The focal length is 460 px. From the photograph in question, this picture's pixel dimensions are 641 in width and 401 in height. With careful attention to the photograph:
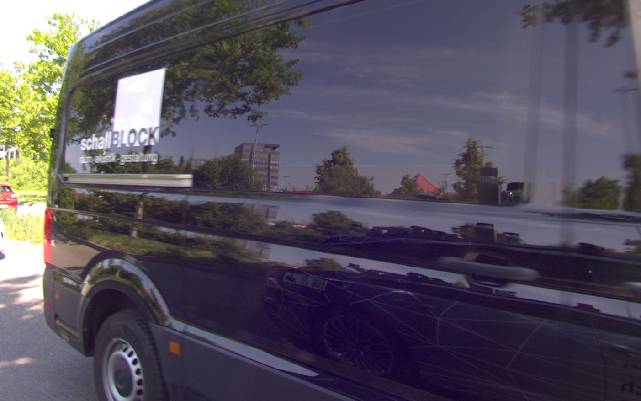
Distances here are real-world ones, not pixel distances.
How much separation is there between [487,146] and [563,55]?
0.97ft

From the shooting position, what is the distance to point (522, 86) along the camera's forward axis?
1.39 metres

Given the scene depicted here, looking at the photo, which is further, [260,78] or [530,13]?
[260,78]

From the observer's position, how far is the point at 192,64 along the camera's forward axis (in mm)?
2179

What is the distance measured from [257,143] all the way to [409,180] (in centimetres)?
69

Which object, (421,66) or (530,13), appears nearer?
(530,13)

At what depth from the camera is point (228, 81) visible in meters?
2.08

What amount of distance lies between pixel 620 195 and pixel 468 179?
5.77ft

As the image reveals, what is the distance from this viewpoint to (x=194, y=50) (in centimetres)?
220

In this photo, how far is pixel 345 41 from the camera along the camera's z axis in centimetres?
167

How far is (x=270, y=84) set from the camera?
6.16ft

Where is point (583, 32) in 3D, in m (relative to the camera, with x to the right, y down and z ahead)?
(0.68, -0.43, 1.26)

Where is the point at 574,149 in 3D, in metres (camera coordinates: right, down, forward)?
(0.68, -0.14, 1.31)

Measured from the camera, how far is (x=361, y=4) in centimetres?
158

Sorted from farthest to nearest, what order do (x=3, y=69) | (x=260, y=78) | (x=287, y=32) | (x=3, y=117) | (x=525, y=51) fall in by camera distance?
(x=3, y=69)
(x=3, y=117)
(x=260, y=78)
(x=287, y=32)
(x=525, y=51)

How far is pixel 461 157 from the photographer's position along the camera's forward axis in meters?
1.44

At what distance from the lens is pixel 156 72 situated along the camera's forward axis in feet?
7.97

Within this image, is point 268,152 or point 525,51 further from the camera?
point 268,152

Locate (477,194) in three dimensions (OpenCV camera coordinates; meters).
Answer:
(0.46, -0.02, 1.41)

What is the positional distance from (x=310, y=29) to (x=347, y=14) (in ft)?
0.62

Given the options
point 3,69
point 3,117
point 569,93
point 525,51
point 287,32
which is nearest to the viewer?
point 569,93

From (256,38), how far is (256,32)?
0.15 meters

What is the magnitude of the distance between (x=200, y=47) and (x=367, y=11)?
3.05 feet
